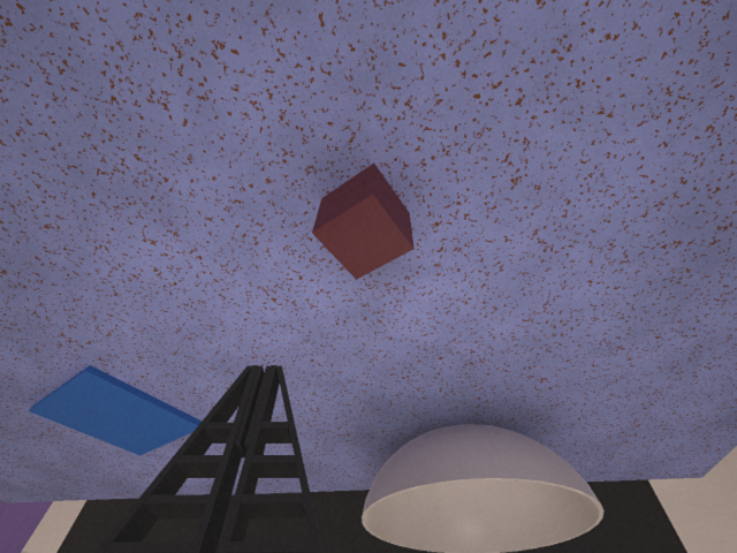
The tile near (x=114, y=413) or the cube near (x=364, y=224): which one is nearer the camera?
=> The cube is closer.
Determine whether the bowl near (x=478, y=502) is positioned at a distance of less than 71 cm from the camera.
=> yes
Need depth of the spot at (x=285, y=216) from the camera. Use centimeters.
=> It's about 17.9 cm away.
Taking depth into account, what's the distance between the bowl near (x=478, y=502) and the cube near (x=364, y=224) in centimeters?
=> That's roughly 35.9 cm.
quick q: the spot at (x=388, y=423) farther from cam than the spot at (x=645, y=486)?
=> no
Report the depth value at the spot at (x=697, y=101). Use centimeters.
=> It's 14.0 cm away.
